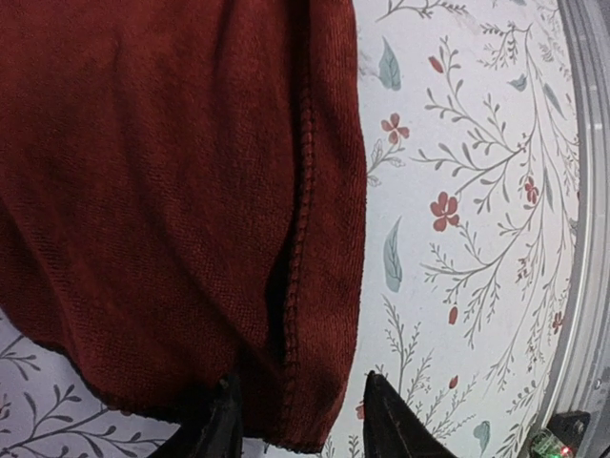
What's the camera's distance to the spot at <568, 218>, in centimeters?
approximately 18 centimeters
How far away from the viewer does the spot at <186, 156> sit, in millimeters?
approximately 108 millimeters
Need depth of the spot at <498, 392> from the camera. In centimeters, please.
approximately 15 centimeters
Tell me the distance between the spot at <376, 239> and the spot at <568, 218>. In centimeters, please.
approximately 16 centimeters
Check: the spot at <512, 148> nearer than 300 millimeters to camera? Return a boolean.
true
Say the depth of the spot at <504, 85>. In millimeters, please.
approximately 169 millimeters
